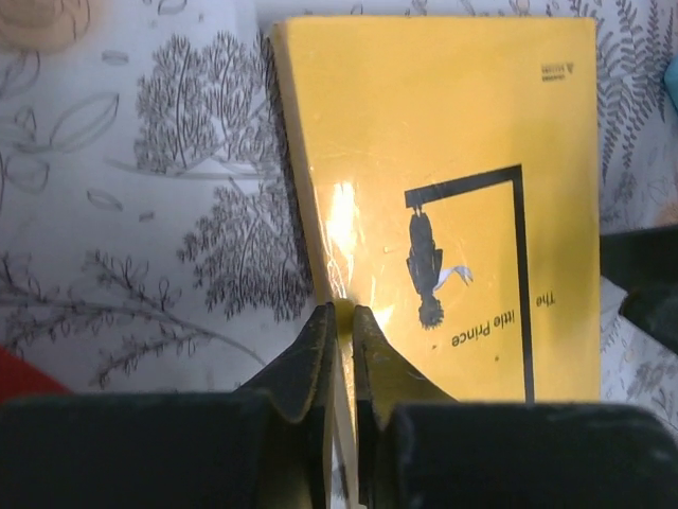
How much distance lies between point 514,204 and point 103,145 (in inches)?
5.76

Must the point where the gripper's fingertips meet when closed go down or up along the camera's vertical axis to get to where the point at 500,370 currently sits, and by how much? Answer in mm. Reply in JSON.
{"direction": "down", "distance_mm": 29}

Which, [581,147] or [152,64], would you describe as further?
[581,147]

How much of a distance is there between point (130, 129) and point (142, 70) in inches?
0.64

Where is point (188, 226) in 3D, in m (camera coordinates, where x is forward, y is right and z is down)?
(0.136, -0.044, -0.008)

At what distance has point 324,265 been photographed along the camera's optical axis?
0.146 meters

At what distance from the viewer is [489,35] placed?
0.165 metres

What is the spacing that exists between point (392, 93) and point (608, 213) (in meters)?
0.164

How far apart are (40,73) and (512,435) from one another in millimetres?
132

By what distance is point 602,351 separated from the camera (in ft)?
0.847

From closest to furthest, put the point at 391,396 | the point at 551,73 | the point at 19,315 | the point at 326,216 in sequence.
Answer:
the point at 391,396 < the point at 19,315 < the point at 326,216 < the point at 551,73

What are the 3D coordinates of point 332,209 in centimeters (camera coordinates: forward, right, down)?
(14.4, -0.2, -1.4)

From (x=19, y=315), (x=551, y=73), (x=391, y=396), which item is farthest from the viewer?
(x=551, y=73)

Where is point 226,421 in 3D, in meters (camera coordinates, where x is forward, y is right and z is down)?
(0.033, -0.008, 0.012)

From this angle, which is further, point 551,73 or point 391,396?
point 551,73

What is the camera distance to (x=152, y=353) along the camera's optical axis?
135 mm

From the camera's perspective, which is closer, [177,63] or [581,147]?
[177,63]

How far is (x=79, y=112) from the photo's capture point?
119 millimetres

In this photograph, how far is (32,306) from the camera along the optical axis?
4.68 inches

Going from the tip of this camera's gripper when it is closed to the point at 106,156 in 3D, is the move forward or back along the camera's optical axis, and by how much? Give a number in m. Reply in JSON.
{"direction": "back", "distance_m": 0.026}

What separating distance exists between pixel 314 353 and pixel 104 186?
74 mm

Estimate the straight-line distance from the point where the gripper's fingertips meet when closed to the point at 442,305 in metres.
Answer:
0.042

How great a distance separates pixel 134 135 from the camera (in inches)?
4.94

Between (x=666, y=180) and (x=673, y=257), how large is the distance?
3.11 inches

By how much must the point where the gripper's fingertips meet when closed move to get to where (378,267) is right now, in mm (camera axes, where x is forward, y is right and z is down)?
(5, 11, -16)

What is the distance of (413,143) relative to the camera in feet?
0.509

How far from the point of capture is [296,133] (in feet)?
0.459
